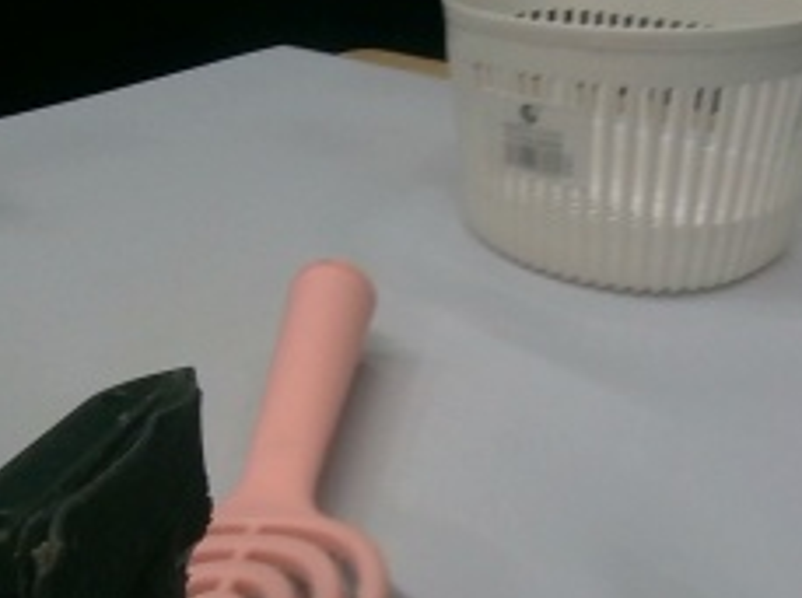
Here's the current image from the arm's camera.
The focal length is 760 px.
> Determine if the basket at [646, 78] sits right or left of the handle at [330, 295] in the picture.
right
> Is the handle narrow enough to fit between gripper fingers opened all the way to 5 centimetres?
yes
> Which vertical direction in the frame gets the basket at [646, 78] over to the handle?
down
